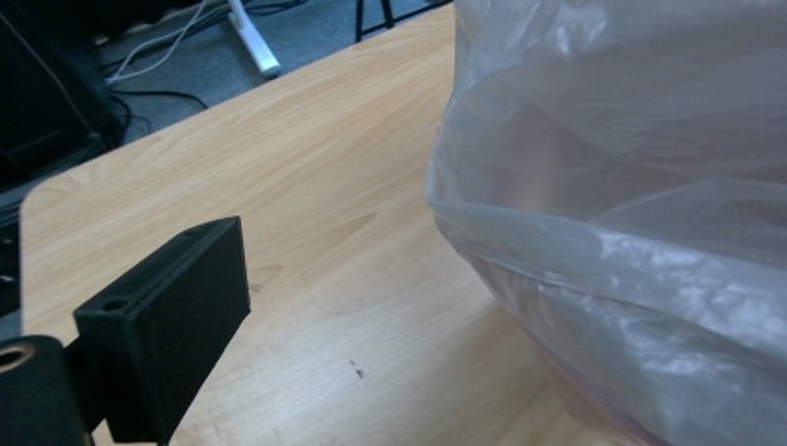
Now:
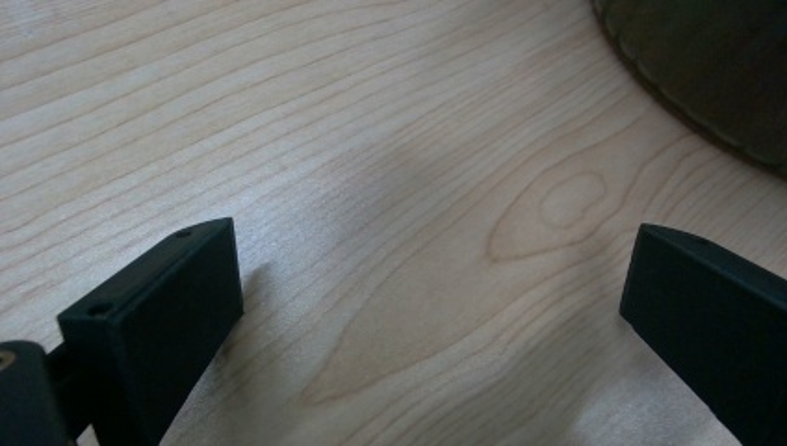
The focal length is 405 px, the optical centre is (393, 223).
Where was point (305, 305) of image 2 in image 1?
out of view
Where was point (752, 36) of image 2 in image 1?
out of view
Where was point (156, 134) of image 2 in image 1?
out of view
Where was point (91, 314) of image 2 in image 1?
on the gripper
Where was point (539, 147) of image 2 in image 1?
out of view
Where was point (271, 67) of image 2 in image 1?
out of view
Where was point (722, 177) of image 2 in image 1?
out of view
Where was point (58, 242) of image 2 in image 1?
out of view
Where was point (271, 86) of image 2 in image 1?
out of view
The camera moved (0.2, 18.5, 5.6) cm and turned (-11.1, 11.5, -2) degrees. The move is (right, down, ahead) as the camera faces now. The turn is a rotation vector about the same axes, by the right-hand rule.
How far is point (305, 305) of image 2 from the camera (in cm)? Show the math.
Same point in image 1: out of view, so can't triangulate
Depth: about 9.8 cm
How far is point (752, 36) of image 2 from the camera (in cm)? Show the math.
Same point in image 1: out of view, so can't triangulate
Depth: about 10.2 cm
